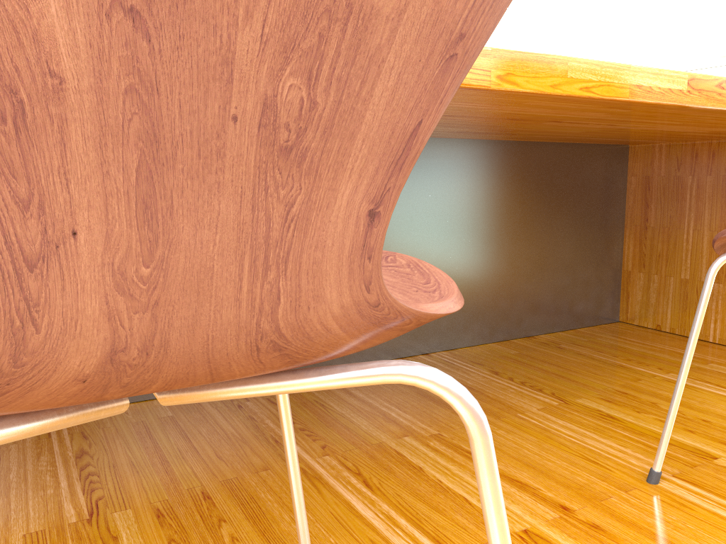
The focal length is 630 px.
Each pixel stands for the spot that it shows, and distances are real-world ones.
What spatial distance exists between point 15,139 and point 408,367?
20 cm

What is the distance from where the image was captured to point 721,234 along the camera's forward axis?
2.85 feet

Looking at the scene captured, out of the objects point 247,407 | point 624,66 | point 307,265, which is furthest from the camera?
point 247,407

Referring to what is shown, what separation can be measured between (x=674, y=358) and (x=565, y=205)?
0.52 meters

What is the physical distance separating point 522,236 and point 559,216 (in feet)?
0.49

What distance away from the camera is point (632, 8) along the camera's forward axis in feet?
28.0

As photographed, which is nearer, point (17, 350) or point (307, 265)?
point (17, 350)

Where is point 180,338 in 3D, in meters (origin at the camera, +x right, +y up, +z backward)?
(-0.07, -0.03, -0.24)

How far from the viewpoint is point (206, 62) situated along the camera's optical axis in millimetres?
216

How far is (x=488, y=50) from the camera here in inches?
28.7

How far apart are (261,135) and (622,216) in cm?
193

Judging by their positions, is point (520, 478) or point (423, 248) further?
point (423, 248)

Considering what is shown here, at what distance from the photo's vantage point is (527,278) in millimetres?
1795

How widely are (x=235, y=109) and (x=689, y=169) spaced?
1.84 meters

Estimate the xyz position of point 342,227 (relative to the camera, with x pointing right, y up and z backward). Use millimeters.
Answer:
(-9, 19, -266)

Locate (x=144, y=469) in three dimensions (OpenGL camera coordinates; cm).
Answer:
(-35, -31, -100)

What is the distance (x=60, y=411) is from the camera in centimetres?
28

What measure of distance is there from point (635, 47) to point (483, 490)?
11116 mm

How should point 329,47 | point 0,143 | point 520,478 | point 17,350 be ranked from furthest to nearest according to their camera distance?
point 520,478 > point 329,47 > point 17,350 > point 0,143

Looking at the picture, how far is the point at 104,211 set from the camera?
0.22 meters

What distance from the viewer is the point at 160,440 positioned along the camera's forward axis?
1.11 metres

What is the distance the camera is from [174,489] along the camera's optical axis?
3.05 ft
